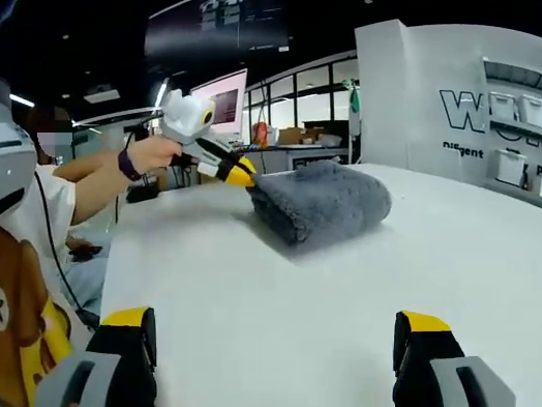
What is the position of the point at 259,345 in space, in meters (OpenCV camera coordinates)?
(-0.009, 0.102, 0.134)

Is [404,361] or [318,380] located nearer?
[404,361]

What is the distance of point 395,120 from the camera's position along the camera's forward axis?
86.48 inches

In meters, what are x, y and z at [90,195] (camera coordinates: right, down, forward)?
(-0.325, -0.017, 0.293)

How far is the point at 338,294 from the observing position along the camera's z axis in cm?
18.3

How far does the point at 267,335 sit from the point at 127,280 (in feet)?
0.571

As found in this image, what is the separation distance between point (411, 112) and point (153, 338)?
2.801 m

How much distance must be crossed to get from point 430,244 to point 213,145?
384 millimetres

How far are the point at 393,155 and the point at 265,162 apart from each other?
1.577 meters

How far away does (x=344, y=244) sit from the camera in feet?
0.900

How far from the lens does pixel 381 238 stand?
284 mm

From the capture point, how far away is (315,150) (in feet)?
7.852

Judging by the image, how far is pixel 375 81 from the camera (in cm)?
224.9

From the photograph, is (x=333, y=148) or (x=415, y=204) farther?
(x=333, y=148)

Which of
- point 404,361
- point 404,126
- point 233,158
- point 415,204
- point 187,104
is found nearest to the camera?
point 404,361

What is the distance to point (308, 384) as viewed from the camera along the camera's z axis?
99mm

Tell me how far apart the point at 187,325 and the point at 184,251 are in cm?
13.7

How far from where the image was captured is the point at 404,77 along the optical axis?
1.916 metres

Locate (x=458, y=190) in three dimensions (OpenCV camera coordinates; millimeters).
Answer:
(653, -52, 551)

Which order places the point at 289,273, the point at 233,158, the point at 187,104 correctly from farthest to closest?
the point at 233,158
the point at 187,104
the point at 289,273

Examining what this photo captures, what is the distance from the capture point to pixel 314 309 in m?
0.168

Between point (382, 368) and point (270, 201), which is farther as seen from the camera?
point (270, 201)

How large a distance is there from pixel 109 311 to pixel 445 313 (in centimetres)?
31.5
